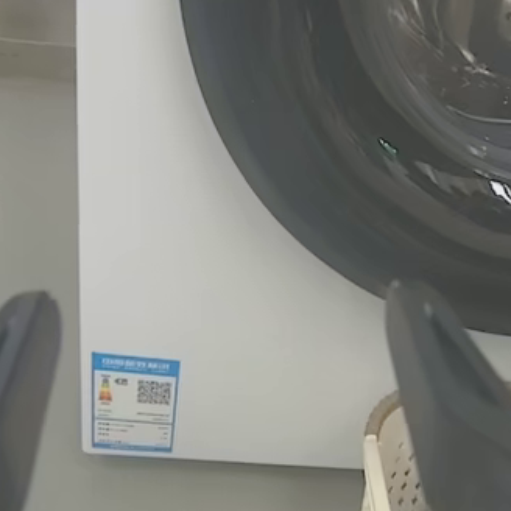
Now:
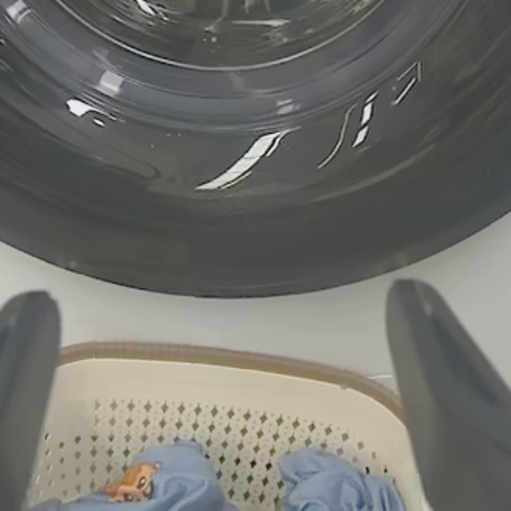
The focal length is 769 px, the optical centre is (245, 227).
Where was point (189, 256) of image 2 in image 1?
out of view
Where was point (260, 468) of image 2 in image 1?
out of view
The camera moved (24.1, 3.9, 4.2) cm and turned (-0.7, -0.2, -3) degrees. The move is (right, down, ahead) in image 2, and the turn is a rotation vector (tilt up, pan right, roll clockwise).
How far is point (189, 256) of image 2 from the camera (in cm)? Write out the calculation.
In image 1: out of view, so can't triangulate
Depth by eye ~ 46.8 cm
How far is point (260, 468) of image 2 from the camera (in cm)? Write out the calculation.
In image 1: out of view, so can't triangulate
Depth by eye ~ 60.0 cm
